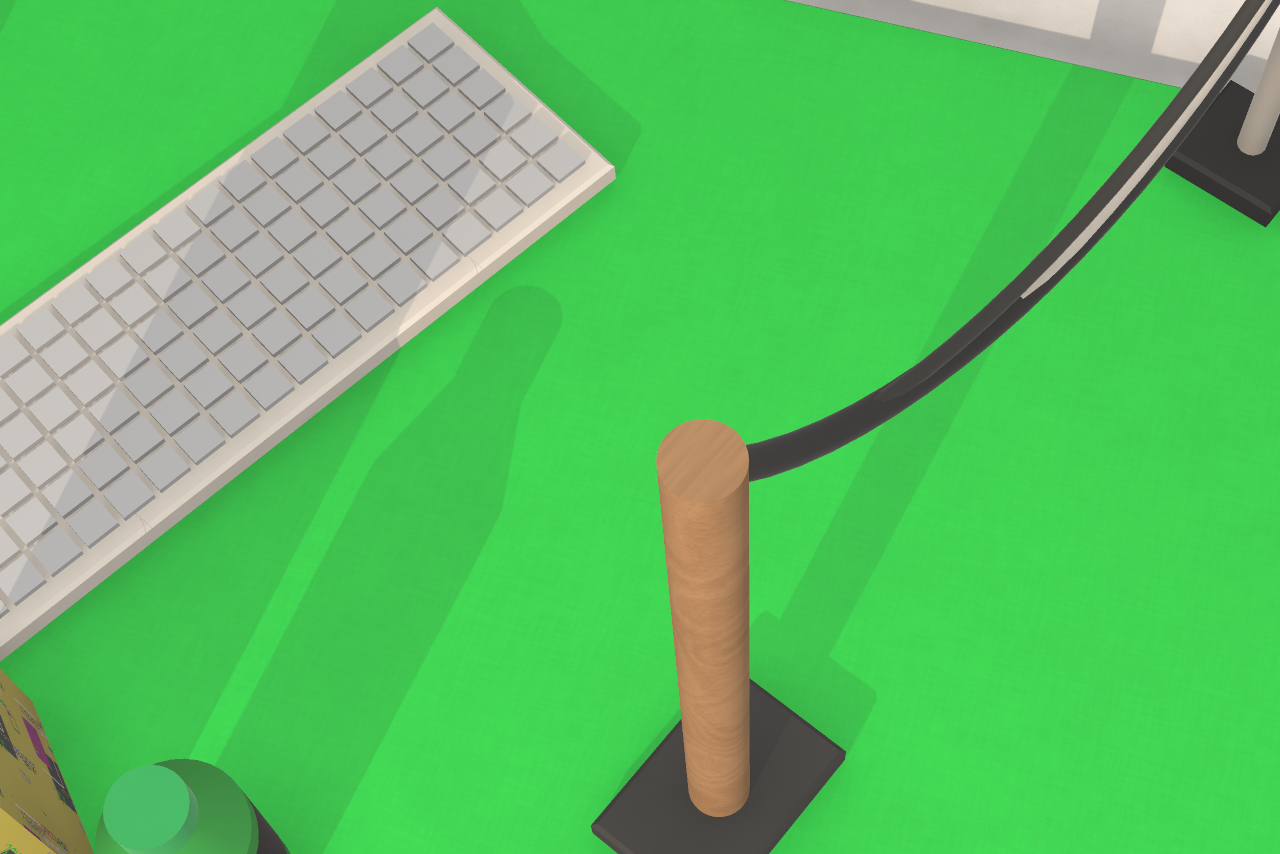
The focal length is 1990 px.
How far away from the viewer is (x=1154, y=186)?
3.015 feet

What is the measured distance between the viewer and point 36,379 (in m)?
0.883

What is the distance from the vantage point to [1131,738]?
802 millimetres

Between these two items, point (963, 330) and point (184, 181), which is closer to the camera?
point (963, 330)

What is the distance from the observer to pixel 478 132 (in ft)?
3.054

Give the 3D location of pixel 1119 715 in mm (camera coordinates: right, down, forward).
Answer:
(194, 117, 807)

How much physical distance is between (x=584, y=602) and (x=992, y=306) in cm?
24.1

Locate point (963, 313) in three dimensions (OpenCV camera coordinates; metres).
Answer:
(0.145, -0.051, 0.894)

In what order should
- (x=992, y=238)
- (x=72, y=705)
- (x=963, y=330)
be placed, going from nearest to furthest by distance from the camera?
1. (x=963, y=330)
2. (x=72, y=705)
3. (x=992, y=238)

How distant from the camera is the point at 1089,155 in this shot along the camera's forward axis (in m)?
0.929

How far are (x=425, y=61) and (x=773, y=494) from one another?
0.277 metres

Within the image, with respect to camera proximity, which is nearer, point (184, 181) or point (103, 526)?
point (103, 526)

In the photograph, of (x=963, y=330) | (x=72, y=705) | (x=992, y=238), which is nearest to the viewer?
(x=963, y=330)

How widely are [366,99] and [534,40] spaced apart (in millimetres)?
91

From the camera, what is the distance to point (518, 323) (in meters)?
0.903

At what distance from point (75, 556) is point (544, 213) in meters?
0.257

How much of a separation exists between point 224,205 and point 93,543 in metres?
0.173

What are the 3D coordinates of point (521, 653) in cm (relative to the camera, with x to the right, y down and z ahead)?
(-4.9, 9.4, 83.2)

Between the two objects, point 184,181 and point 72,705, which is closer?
point 72,705

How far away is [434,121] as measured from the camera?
939 millimetres

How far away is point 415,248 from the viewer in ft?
2.975

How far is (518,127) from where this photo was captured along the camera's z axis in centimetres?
93.5

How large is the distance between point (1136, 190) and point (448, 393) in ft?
1.034
